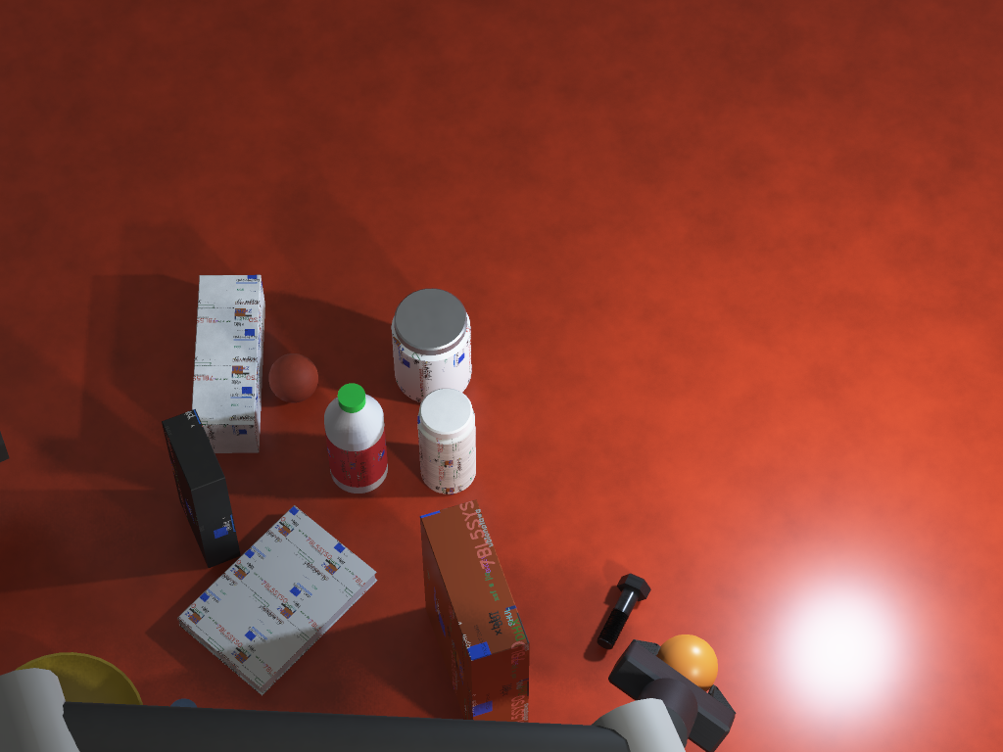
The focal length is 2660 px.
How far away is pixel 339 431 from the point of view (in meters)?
2.898

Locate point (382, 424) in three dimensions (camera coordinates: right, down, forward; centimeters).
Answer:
(-13.0, 5.3, 291.3)

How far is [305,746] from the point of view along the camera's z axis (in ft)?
7.750

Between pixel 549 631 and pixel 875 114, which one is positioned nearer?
pixel 549 631

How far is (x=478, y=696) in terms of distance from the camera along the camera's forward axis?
8.974ft

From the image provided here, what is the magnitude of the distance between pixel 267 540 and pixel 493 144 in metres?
0.604

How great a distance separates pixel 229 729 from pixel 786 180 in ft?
3.881

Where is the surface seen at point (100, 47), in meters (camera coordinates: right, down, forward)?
(-0.501, -0.410, 3.318)

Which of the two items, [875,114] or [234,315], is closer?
[234,315]

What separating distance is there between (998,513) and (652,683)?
0.565 meters

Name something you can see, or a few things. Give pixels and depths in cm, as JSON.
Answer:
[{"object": "ball", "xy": [691, 659], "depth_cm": 272.1}, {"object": "box", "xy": [474, 616], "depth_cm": 267.7}]

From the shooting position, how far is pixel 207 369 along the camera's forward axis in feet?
9.860

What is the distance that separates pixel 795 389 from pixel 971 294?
0.249 m

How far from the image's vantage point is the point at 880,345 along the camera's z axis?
10.162 ft

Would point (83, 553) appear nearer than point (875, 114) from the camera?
Yes

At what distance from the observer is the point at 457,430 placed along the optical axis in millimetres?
2880

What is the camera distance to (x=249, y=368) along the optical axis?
9.862 ft

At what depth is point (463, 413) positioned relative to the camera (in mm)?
2889
